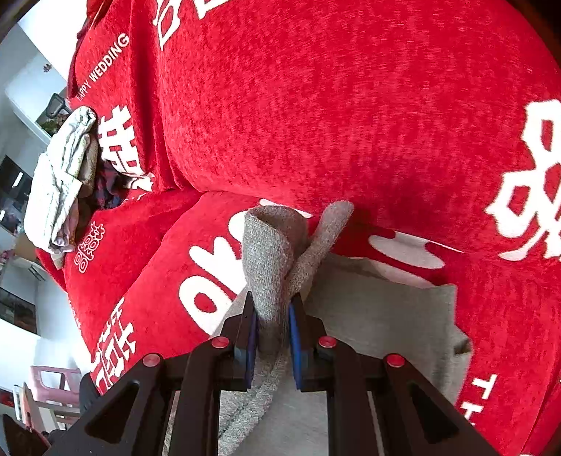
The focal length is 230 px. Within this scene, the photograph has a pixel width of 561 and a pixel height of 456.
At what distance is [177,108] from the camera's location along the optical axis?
0.27 metres

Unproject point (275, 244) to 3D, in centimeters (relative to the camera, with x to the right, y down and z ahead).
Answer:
(-0.3, 0.8, 11.1)

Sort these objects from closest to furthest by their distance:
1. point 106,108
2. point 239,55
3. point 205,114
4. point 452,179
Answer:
point 452,179 < point 239,55 < point 205,114 < point 106,108

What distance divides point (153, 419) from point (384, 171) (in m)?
0.22

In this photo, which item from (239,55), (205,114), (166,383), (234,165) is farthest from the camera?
(234,165)

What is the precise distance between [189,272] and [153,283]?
89mm

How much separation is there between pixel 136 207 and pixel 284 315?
0.57 meters

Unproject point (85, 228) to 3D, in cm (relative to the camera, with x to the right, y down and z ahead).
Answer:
(-71.0, -1.3, 59.7)

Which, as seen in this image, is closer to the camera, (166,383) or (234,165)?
(166,383)

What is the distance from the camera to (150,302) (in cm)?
32.1

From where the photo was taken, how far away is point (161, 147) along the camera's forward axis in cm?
40.3

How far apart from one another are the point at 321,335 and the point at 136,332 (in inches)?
14.05

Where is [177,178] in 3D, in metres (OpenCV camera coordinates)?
(-0.228, -0.114, 0.460)

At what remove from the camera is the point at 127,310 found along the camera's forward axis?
335 millimetres

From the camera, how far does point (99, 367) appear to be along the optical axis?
293 mm

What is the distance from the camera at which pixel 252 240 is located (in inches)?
4.55

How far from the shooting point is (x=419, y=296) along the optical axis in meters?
0.19

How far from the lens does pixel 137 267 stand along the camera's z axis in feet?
1.39

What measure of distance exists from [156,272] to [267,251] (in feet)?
1.14

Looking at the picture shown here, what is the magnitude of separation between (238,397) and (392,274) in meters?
0.21

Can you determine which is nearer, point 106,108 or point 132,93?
point 132,93

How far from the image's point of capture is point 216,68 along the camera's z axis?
0.19 metres

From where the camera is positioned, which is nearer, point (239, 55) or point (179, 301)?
point (239, 55)
